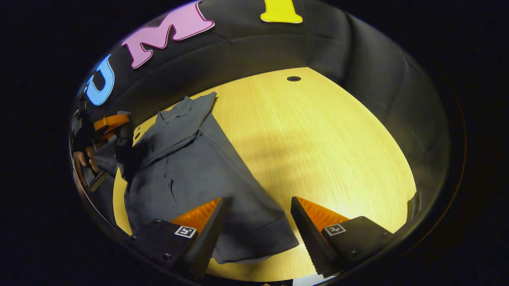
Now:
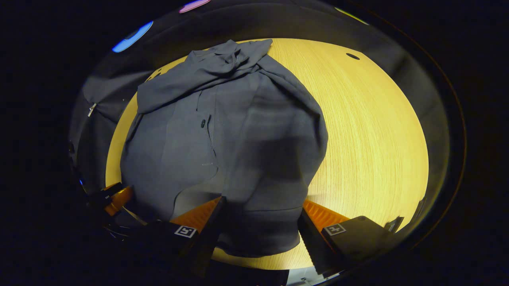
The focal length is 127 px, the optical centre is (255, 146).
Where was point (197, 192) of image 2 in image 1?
hidden
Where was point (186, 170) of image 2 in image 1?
[166, 216]
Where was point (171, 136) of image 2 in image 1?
[154, 194]
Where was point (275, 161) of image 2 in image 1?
hidden
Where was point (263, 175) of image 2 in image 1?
hidden
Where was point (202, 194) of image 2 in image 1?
hidden
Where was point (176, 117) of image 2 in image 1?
[154, 180]
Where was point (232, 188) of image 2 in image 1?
hidden
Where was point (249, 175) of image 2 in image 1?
hidden
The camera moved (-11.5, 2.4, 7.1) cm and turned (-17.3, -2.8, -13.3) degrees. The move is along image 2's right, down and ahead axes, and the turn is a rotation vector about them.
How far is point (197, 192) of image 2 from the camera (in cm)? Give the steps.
Same point in image 1: hidden, so can't triangulate
Estimated depth: about 14.9 cm
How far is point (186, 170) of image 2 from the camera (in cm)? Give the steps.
Same point in image 1: (166, 216)
Lens distortion: too large to triangulate
Estimated depth: about 16.4 cm
